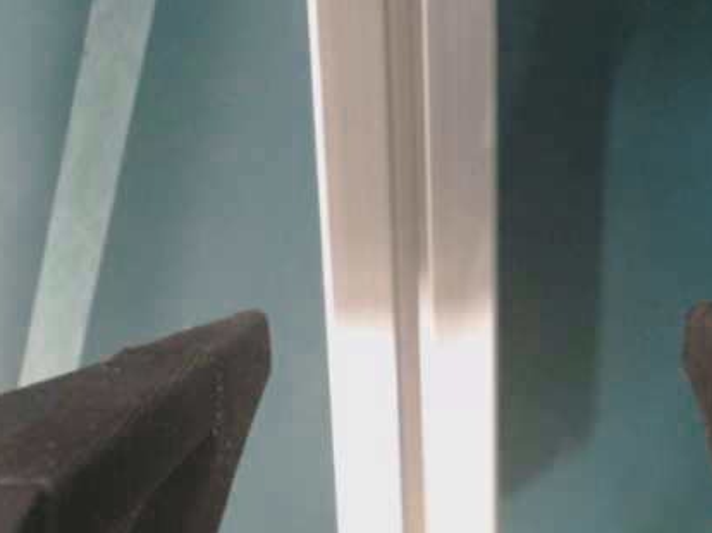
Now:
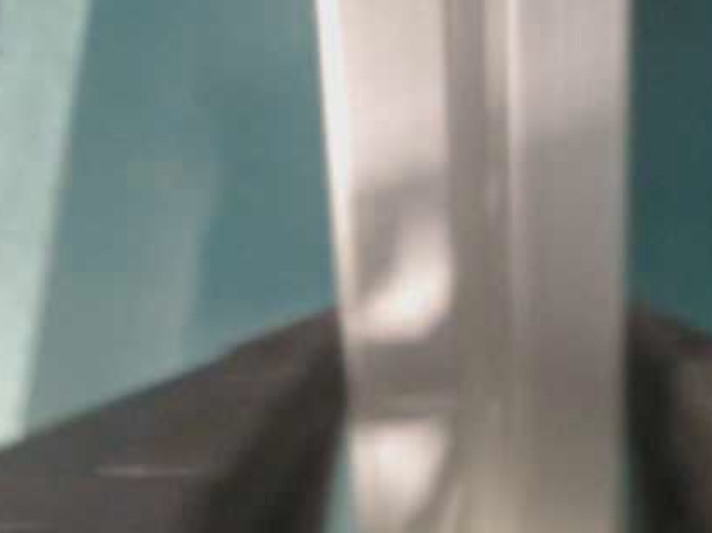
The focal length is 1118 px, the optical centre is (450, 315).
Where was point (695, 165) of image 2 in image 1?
[582, 146]
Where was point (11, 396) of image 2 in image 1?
[84, 303]
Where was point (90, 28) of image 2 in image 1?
[152, 39]
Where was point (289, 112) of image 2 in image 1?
[291, 101]
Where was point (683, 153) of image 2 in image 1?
[573, 137]
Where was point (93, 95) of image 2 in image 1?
[152, 86]
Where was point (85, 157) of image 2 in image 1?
[144, 130]
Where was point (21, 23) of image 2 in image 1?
[104, 34]
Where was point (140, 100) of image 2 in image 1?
[185, 90]
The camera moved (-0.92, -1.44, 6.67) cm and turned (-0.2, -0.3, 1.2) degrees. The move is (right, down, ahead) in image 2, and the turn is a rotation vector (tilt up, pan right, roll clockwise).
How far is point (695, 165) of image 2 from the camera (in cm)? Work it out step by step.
Match in image 1: (582, 146)
Lens distortion: small
With the camera's turn undone = (582, 146) rotated by (0.2, 0.3, -1.2) degrees = (584, 139)
Shift in x = 584 - 695 = -111 px
Pixels from centre = 584 - 450 = 134 px
Depth = (focal length * move right - pixels from centre * move ahead) / shift = (1118 * (-0.92) - 134 * 6.67) / (-111) = (-1028.56 - 893.78) / (-111) = -1922.34 / (-111) = 17.3 cm
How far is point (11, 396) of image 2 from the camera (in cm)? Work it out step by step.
Match in image 1: (84, 303)
Lens distortion: small
With the camera's turn undone = (84, 303) rotated by (0.2, 0.3, -1.2) degrees = (90, 307)
Shift in y = 307 - 396 = -89 px
Pixels from centre = 307 - 315 = -8 px
Depth = (focal length * move down - pixels from centre * move ahead) / shift = (1118 * (-1.44) - (-8) * 6.67) / (-89) = (-1609.92 - (-53.36)) / (-89) = -1556.56 / (-89) = 17.5 cm
